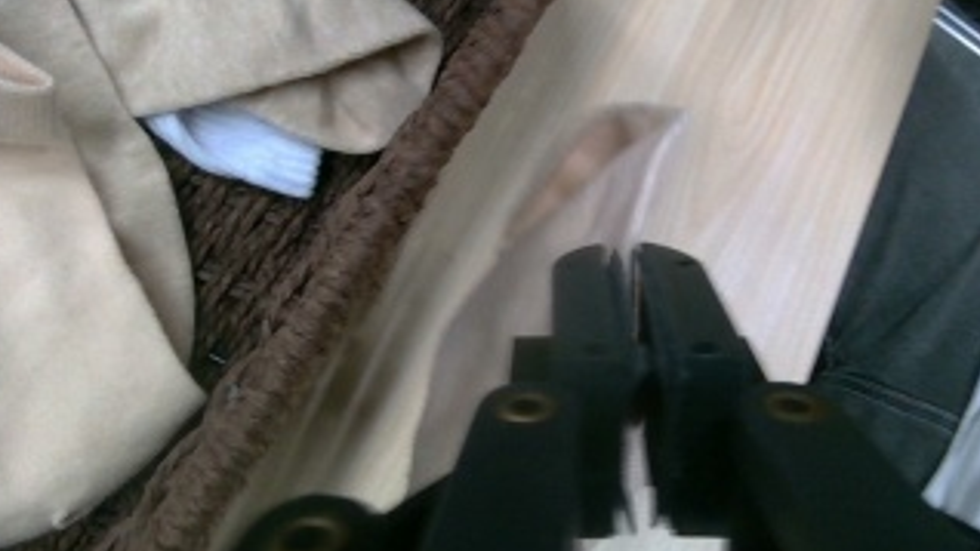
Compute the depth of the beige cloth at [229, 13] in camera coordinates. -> 19 cm
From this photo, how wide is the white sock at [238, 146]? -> 2 cm
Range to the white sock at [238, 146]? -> 20 cm
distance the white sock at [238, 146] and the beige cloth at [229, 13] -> 4 cm
